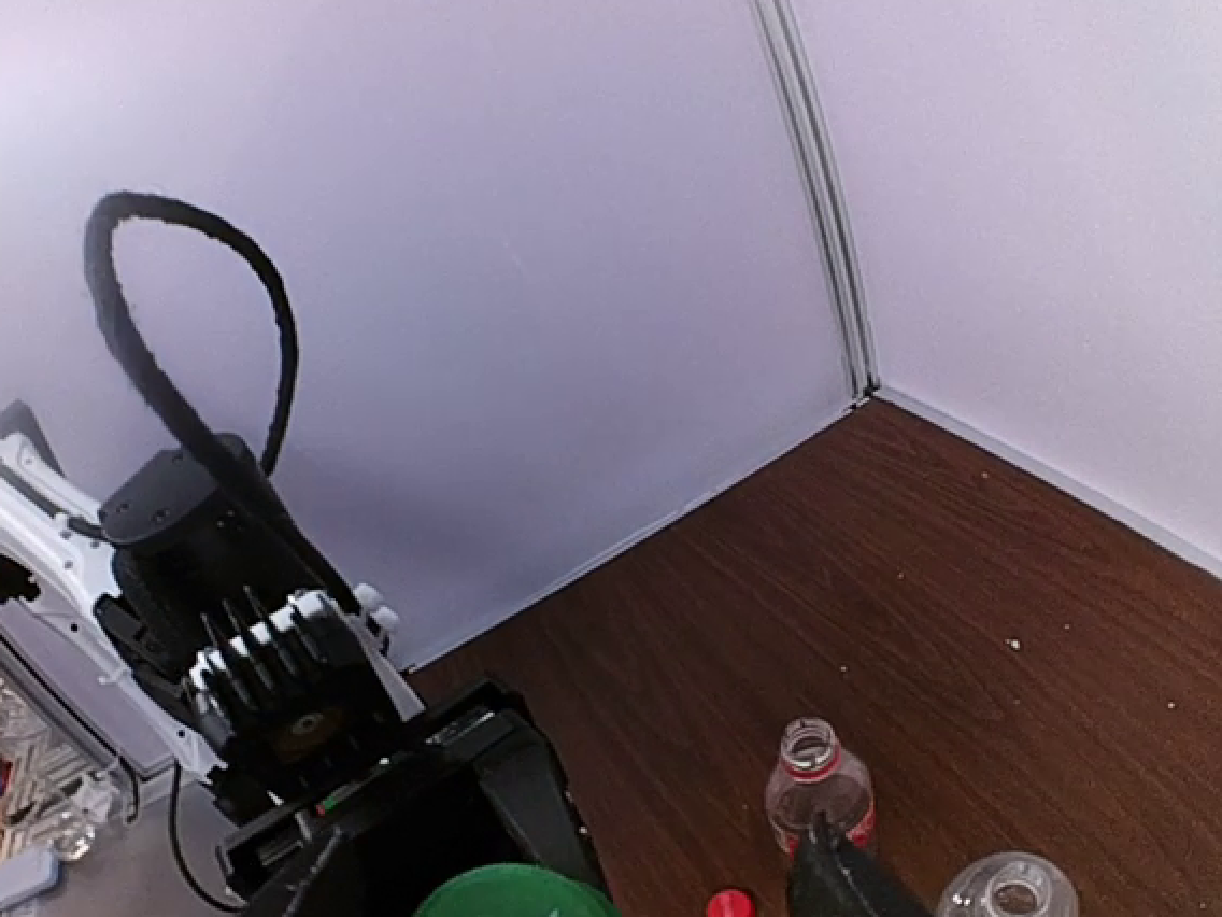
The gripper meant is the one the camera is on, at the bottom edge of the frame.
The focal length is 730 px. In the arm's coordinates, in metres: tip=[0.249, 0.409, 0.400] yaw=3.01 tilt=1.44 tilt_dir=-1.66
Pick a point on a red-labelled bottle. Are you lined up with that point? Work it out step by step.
Red-labelled bottle: pixel (818, 778)
Spot straight below the gripper: (574, 872)
Offset right in the image: about 0.046 m
Offset up in the image: about 0.156 m
Image right, in the arm's axes = (cos(yaw), sin(yaw)) = (cos(3.01), sin(3.01)) = (-0.991, 0.131)
Image up, in the arm's axes = (-sin(yaw), cos(yaw)) = (-0.131, -0.991)
Move = offset right * image right + offset up * image up = 0.046 * (-0.991, 0.131) + 0.156 * (-0.131, -0.991) = (-0.066, -0.149) m
Target = tip + move = (0.249, 0.409) + (-0.066, -0.149) = (0.183, 0.260) m
Length of the move = sqrt((-0.066)^2 + (-0.149)^2) = 0.163 m
Lined up (within 0.02 m)? 0.163 >= 0.02, so no
